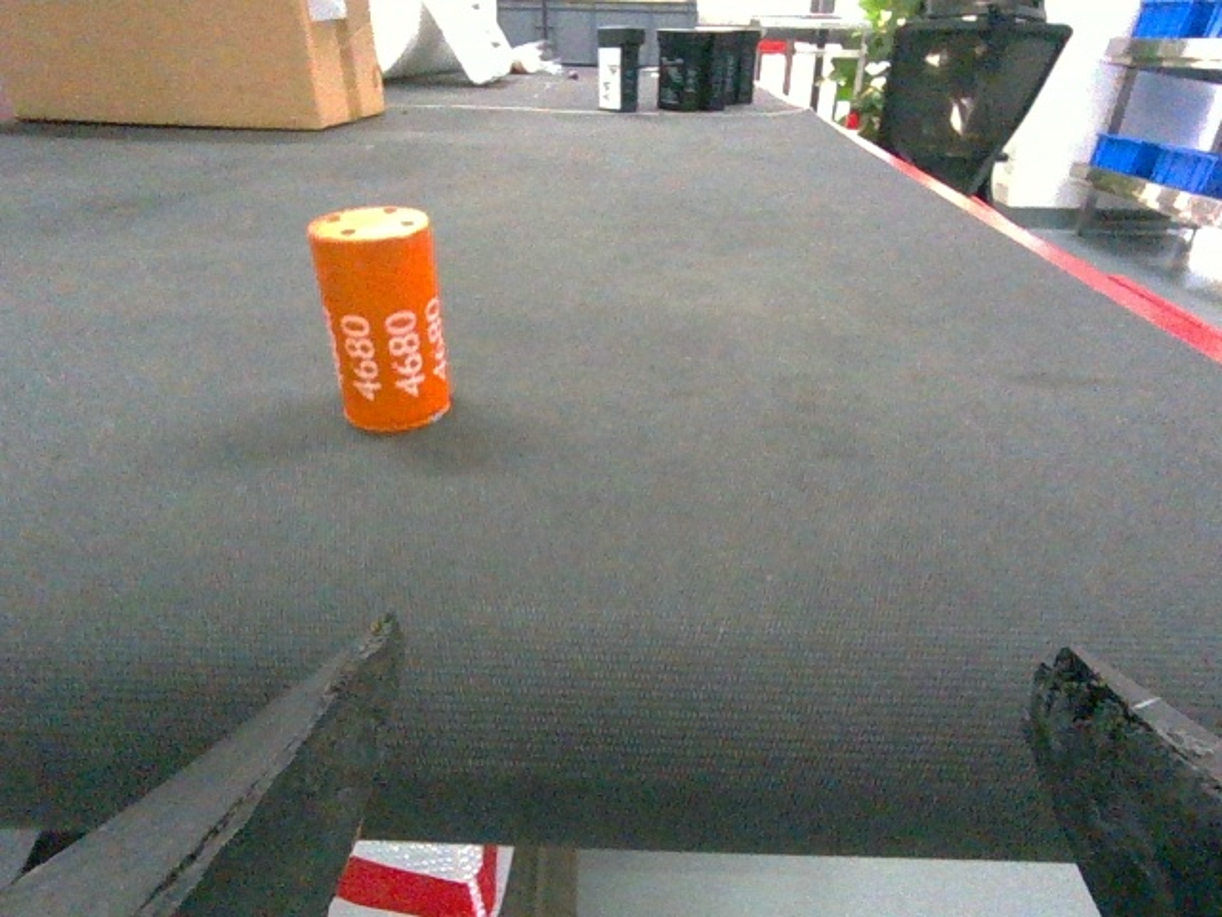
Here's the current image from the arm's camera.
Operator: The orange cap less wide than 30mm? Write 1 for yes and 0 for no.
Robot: 0
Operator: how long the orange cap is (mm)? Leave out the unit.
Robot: 92
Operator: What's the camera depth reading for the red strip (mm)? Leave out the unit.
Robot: 556
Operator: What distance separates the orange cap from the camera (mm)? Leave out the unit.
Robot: 298
